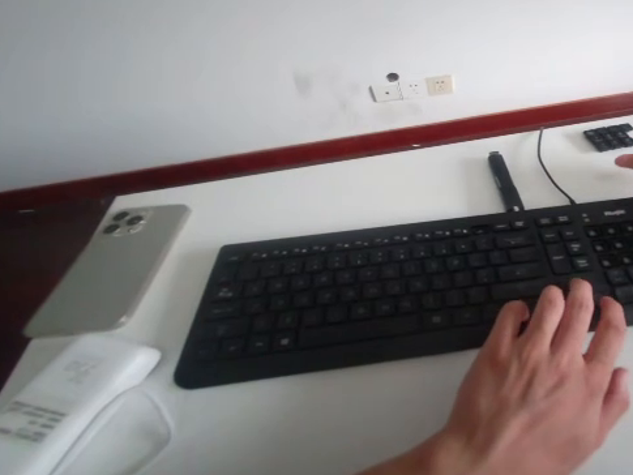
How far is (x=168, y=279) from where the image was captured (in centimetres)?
49.6

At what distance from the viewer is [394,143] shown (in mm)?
1344

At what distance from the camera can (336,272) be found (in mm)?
407

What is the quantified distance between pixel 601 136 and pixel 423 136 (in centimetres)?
101.9

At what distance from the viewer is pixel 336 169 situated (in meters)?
0.507

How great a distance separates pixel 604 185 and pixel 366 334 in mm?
296

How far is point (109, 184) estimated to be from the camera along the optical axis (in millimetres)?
1748

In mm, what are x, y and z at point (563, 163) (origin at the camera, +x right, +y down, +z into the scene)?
(263, -96, 394)

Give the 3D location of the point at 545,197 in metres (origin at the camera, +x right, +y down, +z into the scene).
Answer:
(0.222, -0.042, 0.376)

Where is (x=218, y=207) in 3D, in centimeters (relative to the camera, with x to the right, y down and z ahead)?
(-10.2, -4.8, 53.0)

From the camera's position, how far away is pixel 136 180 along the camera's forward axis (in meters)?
1.657

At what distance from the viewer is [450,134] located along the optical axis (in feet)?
4.351

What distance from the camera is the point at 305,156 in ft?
4.535

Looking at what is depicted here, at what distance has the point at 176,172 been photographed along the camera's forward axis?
61.75 inches

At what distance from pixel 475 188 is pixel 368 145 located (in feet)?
3.312
